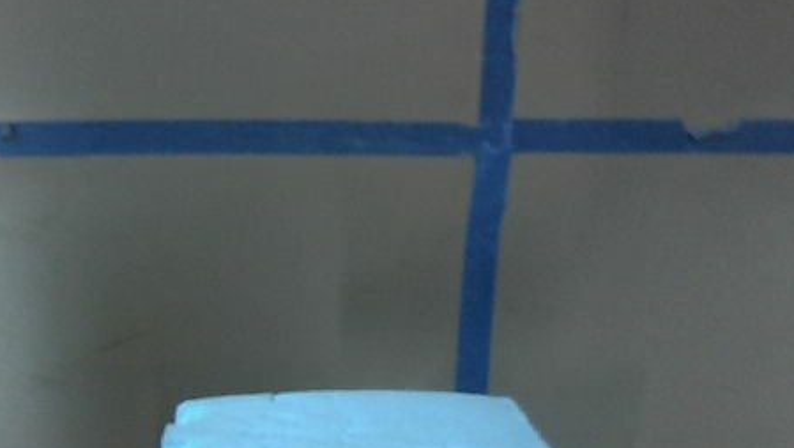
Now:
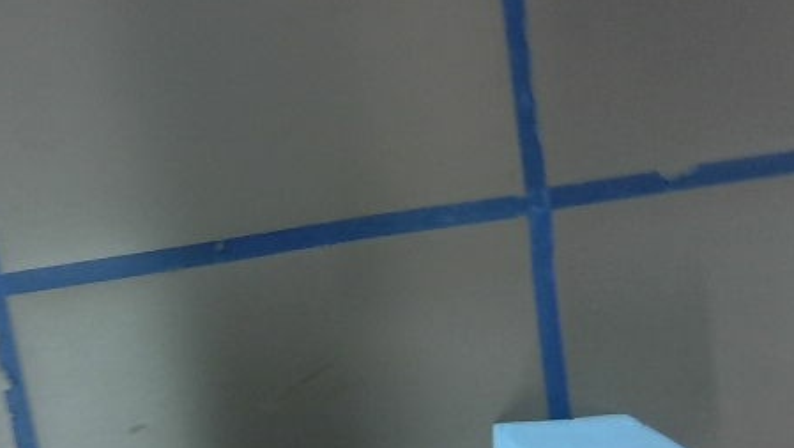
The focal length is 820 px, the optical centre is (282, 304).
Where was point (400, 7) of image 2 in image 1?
out of view
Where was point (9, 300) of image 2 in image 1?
out of view
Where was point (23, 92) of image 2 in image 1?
out of view
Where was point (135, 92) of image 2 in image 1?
out of view
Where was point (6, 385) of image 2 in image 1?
out of view
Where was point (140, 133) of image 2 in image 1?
out of view
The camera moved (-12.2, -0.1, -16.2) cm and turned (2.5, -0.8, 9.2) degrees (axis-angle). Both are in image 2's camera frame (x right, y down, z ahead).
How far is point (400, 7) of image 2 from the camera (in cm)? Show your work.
Same point in image 1: out of view, so can't triangulate
Estimated depth ~ 38.5 cm
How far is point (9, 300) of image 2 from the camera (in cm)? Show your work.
Same point in image 1: out of view, so can't triangulate
Estimated depth ~ 39.9 cm
